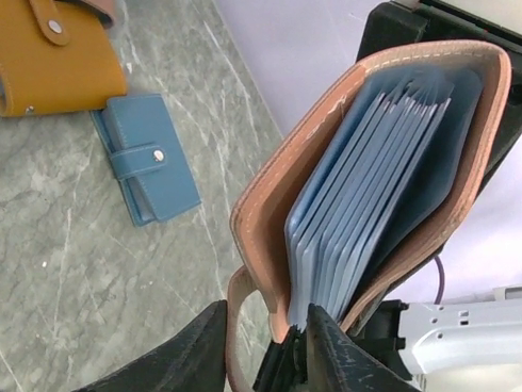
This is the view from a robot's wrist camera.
Input: Sideways adjustment for the snap-strap wallet at 47,64 in cm?
Output: left: 16.1 cm
Input: Which direction, left or right, aligns the end effector with the card holder at 135,128?
Output: left
Input: Along the direction of approach, how far does the snap-strap wallet at 47,64 lie ahead of the tips in cm?
Output: around 22.1 cm
Input: fingertips to the card holder at 135,128, forward component along the tool axis only in cm?
Output: around 23.5 cm
